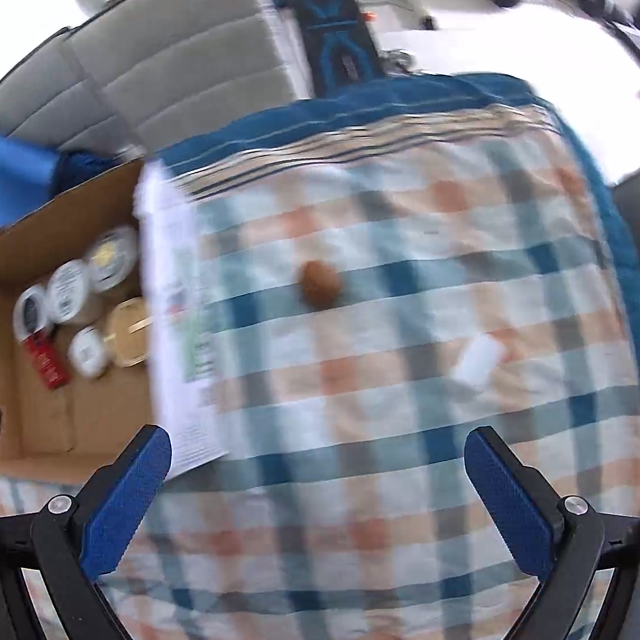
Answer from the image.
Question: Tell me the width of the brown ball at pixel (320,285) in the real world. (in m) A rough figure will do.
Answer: ~0.03 m

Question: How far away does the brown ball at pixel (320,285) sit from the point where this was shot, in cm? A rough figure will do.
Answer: ~29 cm

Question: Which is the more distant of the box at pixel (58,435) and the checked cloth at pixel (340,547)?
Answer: The box

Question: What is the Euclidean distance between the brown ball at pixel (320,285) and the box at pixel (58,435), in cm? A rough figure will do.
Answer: ~35 cm

